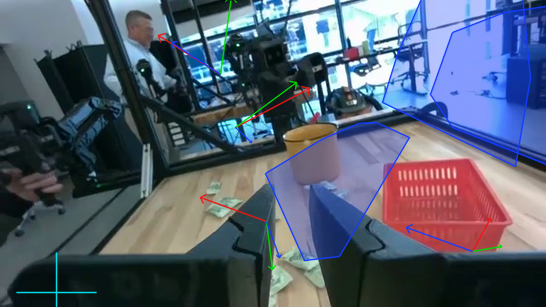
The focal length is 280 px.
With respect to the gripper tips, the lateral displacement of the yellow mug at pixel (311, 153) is 7 cm to the right.
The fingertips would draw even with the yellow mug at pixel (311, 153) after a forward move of 39 cm.
